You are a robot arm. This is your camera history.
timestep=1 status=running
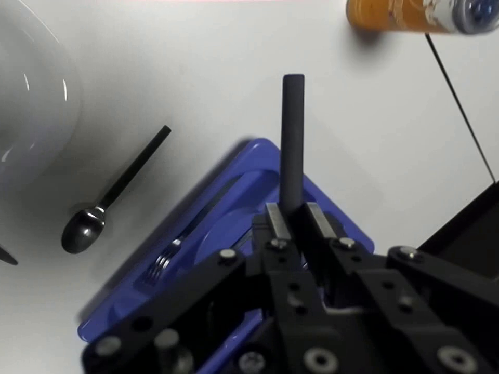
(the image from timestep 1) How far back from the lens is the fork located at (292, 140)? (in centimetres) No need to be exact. Approximately 16 centimeters.
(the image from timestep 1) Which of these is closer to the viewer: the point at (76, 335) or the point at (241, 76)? The point at (241, 76).
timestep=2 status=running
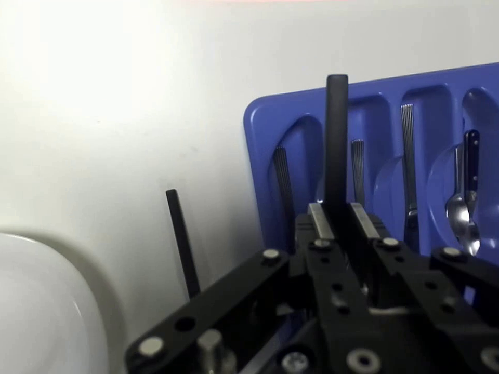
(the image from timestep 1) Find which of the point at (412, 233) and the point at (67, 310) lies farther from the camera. The point at (412, 233).
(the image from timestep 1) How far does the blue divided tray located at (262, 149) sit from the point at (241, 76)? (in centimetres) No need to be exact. Approximately 9 centimeters.
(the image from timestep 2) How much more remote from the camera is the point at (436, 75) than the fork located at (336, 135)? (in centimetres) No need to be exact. Approximately 17 centimeters.
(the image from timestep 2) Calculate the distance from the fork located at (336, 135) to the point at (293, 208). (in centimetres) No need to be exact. Approximately 20 centimeters.
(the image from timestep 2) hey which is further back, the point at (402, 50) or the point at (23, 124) The point at (402, 50).
